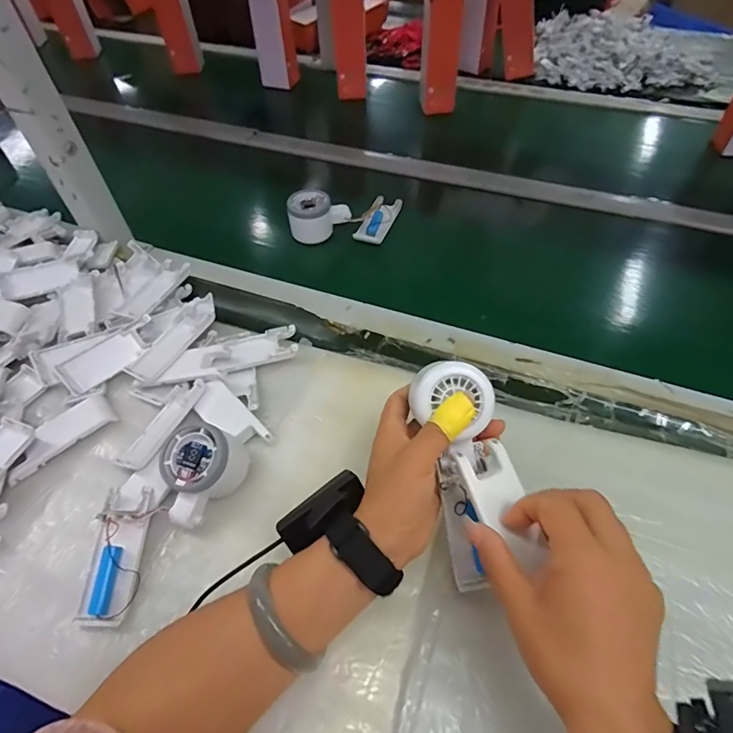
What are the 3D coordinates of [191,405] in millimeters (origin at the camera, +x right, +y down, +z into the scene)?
(-172, 39, 459)

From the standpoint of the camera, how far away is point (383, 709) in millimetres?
319

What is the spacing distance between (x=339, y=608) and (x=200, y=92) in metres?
1.191

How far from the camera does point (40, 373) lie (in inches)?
18.79

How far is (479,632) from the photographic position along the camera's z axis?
352 millimetres

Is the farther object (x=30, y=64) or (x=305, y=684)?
(x=30, y=64)

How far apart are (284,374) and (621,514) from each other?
344 millimetres

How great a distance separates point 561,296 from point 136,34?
4.394ft

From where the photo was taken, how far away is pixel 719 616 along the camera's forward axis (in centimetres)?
35.4

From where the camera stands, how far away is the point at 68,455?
17.67 inches

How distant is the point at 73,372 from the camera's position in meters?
0.482

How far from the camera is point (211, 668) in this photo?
0.282m

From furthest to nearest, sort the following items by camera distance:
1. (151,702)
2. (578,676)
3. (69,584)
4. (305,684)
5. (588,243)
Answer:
(588,243) → (69,584) → (305,684) → (151,702) → (578,676)

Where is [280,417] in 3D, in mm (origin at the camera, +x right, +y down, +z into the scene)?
(-85, 51, 462)

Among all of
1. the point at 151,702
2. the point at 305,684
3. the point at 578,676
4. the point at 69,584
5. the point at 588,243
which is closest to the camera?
the point at 578,676

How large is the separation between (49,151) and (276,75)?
0.582 meters

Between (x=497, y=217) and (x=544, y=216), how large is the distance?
13.5 centimetres

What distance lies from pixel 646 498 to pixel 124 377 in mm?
522

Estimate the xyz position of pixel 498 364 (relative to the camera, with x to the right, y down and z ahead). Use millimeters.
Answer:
(143, -2, 505)

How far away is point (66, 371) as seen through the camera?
480 millimetres

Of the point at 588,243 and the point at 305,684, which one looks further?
the point at 588,243

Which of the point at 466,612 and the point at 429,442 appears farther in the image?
the point at 466,612

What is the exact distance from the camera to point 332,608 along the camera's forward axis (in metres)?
0.300
